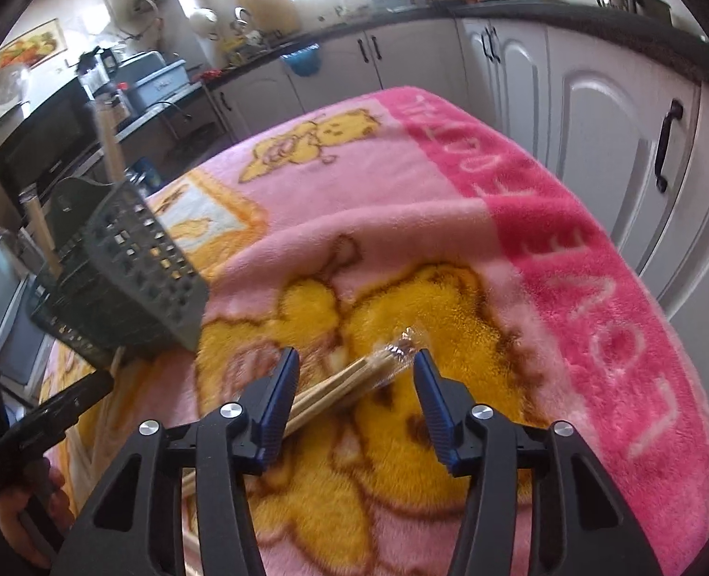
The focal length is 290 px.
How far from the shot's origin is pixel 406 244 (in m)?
0.181

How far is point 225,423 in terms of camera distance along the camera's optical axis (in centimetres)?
7.1

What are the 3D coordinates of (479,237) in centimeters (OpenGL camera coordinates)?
(7.8, 3.1, -16.7)

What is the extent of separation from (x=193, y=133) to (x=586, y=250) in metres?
1.747

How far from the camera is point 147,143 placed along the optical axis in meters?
1.124

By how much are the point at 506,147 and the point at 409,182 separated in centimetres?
10.8

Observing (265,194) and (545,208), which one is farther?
(265,194)

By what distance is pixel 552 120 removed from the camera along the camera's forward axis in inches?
17.44

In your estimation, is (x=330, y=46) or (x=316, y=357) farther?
(x=330, y=46)

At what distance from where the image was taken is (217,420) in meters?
0.071

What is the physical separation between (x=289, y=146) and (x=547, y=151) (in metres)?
0.589

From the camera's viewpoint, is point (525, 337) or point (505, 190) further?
point (505, 190)

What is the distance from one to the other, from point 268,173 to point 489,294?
11.93 inches

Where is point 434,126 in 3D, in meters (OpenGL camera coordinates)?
(0.092, 0.187, -0.287)

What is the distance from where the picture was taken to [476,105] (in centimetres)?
103.0

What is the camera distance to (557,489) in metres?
0.044

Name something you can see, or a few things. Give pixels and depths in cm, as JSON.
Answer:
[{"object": "blanket", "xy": [571, 267], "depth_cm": 14.0}]

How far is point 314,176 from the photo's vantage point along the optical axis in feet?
0.953
